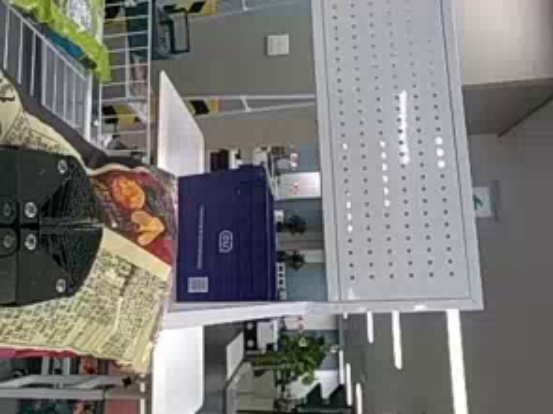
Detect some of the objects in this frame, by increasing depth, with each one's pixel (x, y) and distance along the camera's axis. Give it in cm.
- green snack bag: [75, 27]; 50.3 cm
- white perforated metal panel: [398, 188]; 53.2 cm
- dark blue box: [225, 218]; 141.5 cm
- green potted plant: [298, 356]; 747.5 cm
- green potted plant: [295, 261]; 1333.8 cm

